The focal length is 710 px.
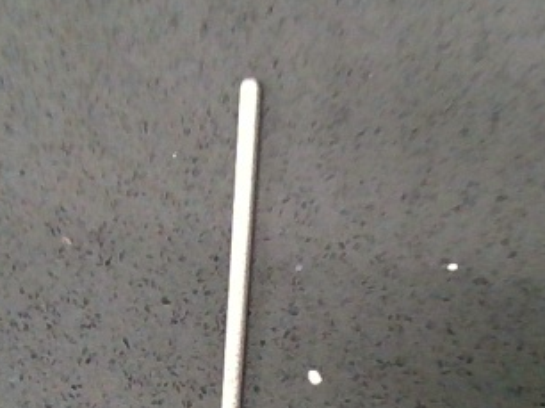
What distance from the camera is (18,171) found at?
11.75 inches

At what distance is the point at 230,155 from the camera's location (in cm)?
28.1

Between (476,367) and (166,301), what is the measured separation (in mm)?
117

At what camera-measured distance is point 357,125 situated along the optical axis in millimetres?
274

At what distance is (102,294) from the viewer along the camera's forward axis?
0.277 m

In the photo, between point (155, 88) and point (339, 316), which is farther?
point (155, 88)

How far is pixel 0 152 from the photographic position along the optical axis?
0.992ft

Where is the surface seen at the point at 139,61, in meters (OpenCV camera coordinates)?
(-0.053, -0.057, 0.300)

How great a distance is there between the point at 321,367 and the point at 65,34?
0.577 feet

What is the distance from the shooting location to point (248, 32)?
0.962 ft

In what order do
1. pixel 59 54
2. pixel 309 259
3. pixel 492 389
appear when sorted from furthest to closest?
pixel 59 54
pixel 309 259
pixel 492 389

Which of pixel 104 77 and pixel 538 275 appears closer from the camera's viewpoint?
pixel 538 275

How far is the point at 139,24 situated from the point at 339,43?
84mm

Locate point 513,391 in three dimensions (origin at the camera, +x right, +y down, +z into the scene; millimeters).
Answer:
(84, 65, 237)

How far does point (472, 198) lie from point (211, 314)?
10.6cm

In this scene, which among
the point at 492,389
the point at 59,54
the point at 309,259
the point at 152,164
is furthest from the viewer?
the point at 59,54

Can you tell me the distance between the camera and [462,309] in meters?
0.248

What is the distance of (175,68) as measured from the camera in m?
0.295

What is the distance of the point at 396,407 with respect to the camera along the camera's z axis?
0.798 ft

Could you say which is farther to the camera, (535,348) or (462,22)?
(462,22)

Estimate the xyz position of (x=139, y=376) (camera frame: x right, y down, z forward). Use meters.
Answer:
(-0.050, 0.065, 0.265)

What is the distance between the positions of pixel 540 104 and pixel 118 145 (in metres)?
0.164

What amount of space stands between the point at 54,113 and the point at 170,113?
50 millimetres
